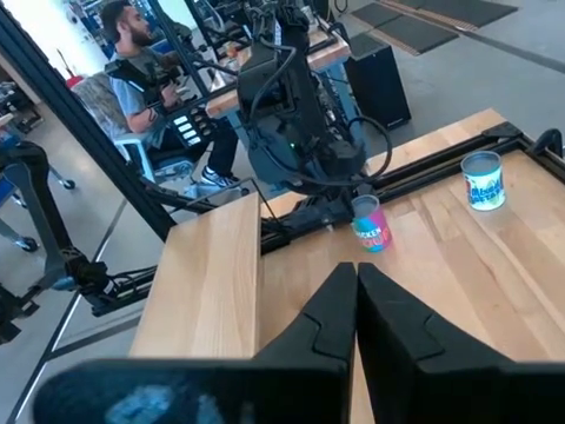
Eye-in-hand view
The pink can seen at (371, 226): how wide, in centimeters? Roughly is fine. Measured across, the pink can seen at (371, 226) comes to 6 cm.
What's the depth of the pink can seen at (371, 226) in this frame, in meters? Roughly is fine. Seen from the camera, the pink can seen at (371, 226) lies at a depth of 0.68 m.
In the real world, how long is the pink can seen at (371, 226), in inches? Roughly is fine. The span of the pink can seen at (371, 226) along its longest direction is 4 in.
